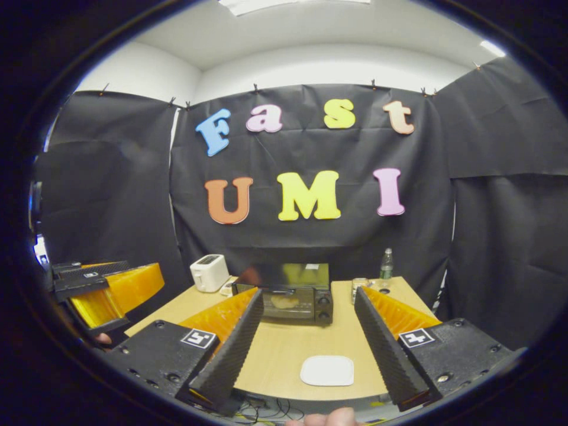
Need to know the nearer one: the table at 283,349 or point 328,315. table at 283,349
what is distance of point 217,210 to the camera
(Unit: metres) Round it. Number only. 1.11
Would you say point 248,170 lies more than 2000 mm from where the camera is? no
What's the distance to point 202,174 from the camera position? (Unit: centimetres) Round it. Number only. 112
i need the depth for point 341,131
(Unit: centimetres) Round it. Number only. 102
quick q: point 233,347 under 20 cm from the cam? yes
